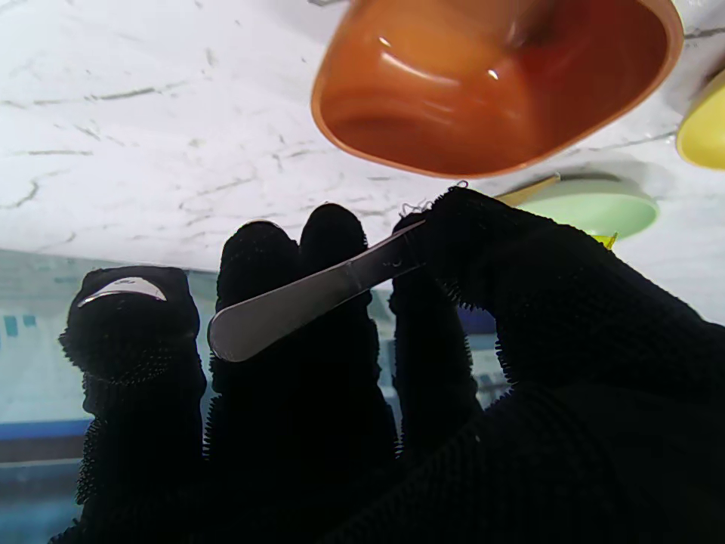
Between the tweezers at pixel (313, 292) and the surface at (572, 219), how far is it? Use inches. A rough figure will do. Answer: It's about 10 in.
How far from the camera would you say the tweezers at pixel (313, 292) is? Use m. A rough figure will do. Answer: 0.10 m from the camera.
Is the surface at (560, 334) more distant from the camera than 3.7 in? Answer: no
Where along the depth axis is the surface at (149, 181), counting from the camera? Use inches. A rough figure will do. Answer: Maybe 11 in.
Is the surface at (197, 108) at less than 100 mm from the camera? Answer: no
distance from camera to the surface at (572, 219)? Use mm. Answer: I'd estimate 288 mm.
